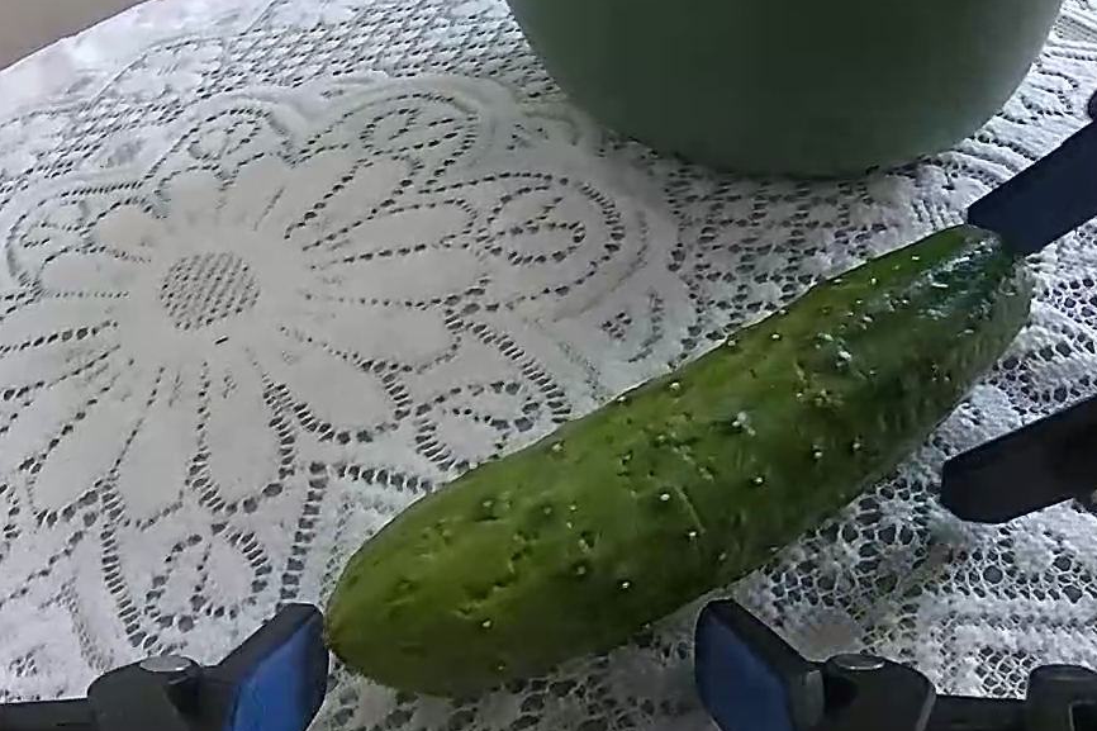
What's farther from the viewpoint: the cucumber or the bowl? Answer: the bowl
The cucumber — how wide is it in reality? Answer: about 3.5 cm
